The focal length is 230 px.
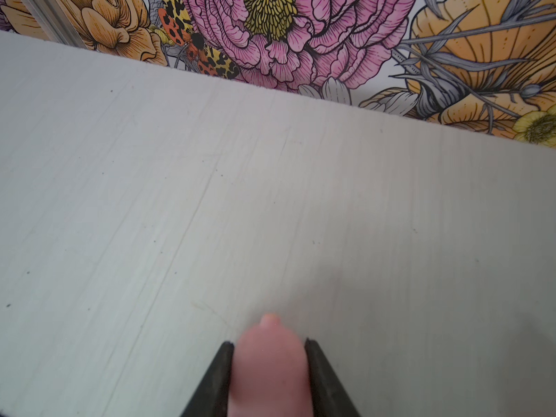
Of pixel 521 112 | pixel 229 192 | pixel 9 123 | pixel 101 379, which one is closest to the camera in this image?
pixel 101 379

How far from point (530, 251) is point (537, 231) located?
0.013 meters

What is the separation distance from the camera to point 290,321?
0.332 ft

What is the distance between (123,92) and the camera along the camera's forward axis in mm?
164

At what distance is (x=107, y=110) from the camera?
0.156 m

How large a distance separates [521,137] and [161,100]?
41.8 centimetres

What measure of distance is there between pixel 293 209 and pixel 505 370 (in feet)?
0.355

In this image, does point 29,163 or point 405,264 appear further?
point 29,163

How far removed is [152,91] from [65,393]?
166mm

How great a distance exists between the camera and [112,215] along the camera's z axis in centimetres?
12.3

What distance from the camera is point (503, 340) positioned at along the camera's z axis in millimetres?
100

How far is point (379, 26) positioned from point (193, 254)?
322mm

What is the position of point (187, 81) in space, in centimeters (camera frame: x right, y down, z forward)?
(-6.5, -8.4, 17.0)

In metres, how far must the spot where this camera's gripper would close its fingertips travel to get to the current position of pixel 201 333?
0.030

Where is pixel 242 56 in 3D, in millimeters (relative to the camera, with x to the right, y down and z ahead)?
(-59, -233, 394)

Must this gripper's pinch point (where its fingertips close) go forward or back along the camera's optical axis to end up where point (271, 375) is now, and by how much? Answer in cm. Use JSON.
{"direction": "back", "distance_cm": 1.9}

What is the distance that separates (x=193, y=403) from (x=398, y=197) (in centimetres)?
12.5

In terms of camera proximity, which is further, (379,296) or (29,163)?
(29,163)

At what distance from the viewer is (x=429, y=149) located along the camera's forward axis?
14.5cm

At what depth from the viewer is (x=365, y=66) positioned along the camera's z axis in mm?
327

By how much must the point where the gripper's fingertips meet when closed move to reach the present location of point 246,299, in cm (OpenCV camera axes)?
(-1.0, -1.6, 1.4)

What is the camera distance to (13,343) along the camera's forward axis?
94 millimetres

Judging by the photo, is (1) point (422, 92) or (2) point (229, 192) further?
(1) point (422, 92)

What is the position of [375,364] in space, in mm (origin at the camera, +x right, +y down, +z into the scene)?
(40, 60, 95)

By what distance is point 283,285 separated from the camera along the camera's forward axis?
0.108 m

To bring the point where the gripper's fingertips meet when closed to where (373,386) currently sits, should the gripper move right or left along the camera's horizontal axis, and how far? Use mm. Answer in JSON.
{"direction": "right", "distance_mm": 43}

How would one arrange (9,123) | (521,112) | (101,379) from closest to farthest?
(101,379)
(9,123)
(521,112)
